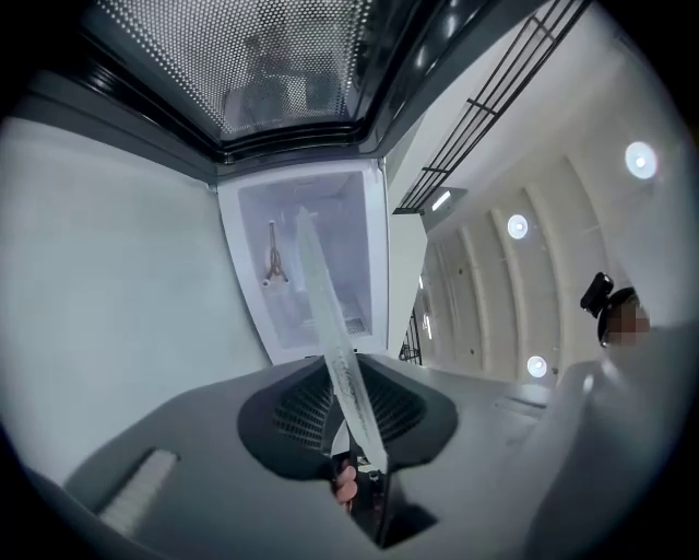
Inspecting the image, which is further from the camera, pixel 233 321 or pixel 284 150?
pixel 233 321

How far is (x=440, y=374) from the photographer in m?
0.071

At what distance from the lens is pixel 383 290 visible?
0.264 meters

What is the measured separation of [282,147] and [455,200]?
199.71 inches

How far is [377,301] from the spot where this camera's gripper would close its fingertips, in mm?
170

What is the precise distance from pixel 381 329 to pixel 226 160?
0.351 meters

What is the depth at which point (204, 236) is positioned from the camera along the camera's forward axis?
20.9 centimetres

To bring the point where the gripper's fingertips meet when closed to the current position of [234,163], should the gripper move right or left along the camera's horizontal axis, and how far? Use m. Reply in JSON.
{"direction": "left", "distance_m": 0.143}

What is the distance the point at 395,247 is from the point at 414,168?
1.545m

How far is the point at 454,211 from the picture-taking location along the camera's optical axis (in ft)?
13.630

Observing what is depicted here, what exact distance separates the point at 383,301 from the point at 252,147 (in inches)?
11.14

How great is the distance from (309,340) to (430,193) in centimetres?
423.2

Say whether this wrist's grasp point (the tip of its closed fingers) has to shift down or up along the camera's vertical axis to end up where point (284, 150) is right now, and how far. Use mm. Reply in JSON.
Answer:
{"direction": "up", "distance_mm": 199}

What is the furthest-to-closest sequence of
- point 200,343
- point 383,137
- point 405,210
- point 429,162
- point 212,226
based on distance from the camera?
point 405,210, point 429,162, point 212,226, point 200,343, point 383,137

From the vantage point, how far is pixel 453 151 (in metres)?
2.218

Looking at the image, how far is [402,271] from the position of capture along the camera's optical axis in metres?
3.266

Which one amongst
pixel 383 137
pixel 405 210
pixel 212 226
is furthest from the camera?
pixel 405 210

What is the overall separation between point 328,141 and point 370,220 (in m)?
0.114

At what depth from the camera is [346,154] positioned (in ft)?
0.579

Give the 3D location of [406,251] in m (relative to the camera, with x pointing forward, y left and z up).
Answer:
(3.353, -1.272, 0.582)

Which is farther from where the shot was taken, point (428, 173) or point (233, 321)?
point (428, 173)

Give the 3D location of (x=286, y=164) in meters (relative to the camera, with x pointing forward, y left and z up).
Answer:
(0.186, 0.079, 0.151)

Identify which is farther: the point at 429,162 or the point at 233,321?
the point at 429,162

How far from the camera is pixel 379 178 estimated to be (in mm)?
205

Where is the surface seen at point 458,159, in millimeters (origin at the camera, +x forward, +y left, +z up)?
(2370, -2110, 2263)

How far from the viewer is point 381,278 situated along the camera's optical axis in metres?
0.255

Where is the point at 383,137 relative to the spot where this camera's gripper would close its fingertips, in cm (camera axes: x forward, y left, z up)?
(2.6, -3.0, 19.7)
